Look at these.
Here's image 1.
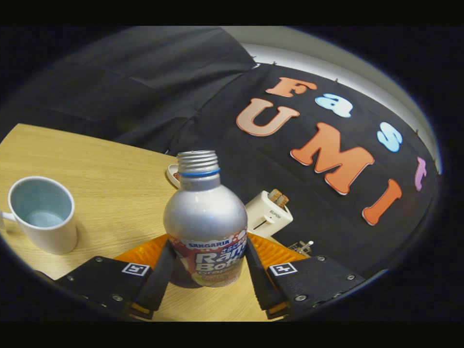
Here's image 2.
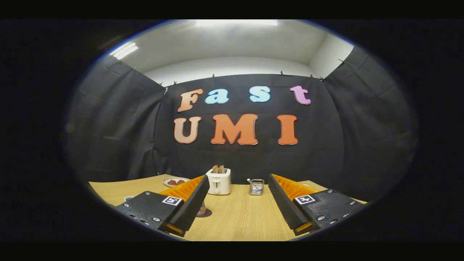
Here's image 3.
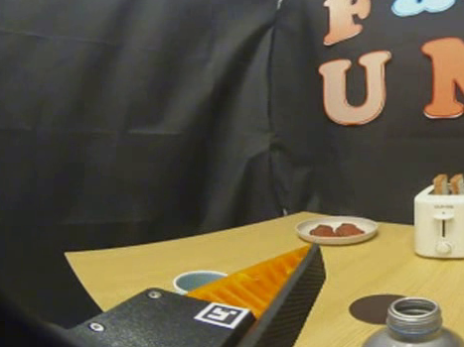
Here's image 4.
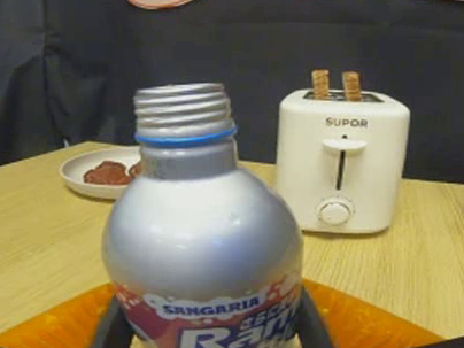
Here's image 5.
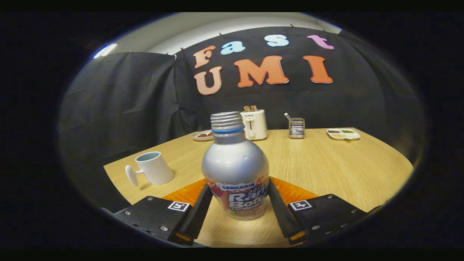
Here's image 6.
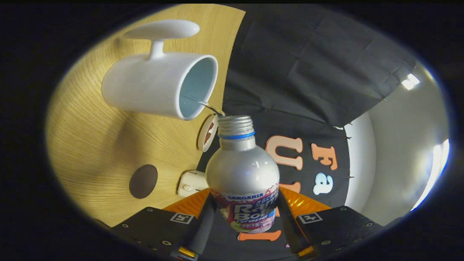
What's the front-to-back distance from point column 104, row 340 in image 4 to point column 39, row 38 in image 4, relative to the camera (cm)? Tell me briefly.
69.1 centimetres.
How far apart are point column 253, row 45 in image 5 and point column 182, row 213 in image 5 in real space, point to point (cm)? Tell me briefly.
Approximately 104.5 centimetres.
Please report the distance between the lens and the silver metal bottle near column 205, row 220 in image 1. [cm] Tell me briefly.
I'd estimate 9.0 centimetres.
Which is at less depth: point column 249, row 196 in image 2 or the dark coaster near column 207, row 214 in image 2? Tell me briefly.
It's the dark coaster near column 207, row 214 in image 2.
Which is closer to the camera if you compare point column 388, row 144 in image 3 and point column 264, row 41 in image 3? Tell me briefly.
Point column 388, row 144 in image 3 is nearer the lens.
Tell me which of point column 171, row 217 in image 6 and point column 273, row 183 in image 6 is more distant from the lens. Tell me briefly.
Point column 273, row 183 in image 6 lies farther out.
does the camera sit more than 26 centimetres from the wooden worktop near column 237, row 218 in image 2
Yes.
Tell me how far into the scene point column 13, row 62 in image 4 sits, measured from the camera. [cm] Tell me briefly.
Approximately 75.0 centimetres.
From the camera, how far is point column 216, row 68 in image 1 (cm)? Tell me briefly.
Maybe 73.8 centimetres.
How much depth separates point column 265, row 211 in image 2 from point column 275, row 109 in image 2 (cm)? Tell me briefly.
Around 51.4 centimetres, I think.
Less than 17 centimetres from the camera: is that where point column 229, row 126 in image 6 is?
Yes.
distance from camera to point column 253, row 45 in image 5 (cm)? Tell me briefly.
That's 72.3 centimetres.
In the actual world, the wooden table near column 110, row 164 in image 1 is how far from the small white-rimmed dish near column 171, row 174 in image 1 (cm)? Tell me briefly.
Estimated: 22.1 centimetres.
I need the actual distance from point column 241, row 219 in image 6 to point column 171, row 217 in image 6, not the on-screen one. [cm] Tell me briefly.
Just about 6.6 centimetres.
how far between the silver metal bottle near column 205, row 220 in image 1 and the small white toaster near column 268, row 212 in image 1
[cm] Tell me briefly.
I'd say 34.0 centimetres.
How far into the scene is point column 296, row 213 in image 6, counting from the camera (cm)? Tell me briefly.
Its depth is about 7.4 centimetres.
